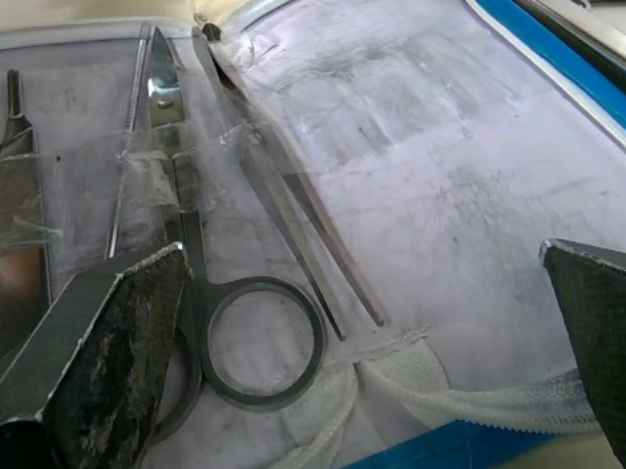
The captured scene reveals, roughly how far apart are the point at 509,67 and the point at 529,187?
0.049m

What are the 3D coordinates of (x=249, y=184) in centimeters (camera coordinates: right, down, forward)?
(-1.6, -1.2, 12.6)

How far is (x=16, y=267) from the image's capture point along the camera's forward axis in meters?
0.109

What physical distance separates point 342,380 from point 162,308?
3.5 centimetres

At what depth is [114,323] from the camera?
0.071 metres

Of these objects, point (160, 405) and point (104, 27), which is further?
point (104, 27)

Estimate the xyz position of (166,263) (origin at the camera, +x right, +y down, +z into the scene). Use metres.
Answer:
(-0.027, 0.005, 0.096)

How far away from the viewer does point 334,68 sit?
15.4 cm

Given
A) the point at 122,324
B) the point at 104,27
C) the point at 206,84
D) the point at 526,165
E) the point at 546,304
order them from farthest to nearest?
the point at 104,27 > the point at 206,84 > the point at 526,165 > the point at 546,304 > the point at 122,324

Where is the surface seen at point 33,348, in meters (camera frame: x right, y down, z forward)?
(-0.034, 0.014, 0.063)

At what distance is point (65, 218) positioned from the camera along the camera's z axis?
0.389 feet

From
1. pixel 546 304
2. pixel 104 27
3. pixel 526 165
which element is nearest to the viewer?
pixel 546 304

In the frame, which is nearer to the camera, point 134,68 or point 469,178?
point 469,178

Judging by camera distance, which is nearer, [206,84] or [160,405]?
[160,405]

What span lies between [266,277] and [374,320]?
2.4cm

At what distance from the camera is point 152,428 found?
3.18 inches

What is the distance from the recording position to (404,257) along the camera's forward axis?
11.1cm

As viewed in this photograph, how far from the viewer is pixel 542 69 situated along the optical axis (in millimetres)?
146

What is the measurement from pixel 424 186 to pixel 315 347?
47 mm

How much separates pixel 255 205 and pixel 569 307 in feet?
0.228

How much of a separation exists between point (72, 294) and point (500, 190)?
0.295 ft

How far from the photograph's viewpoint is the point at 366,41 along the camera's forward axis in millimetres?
162

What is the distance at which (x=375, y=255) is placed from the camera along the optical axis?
0.368 feet
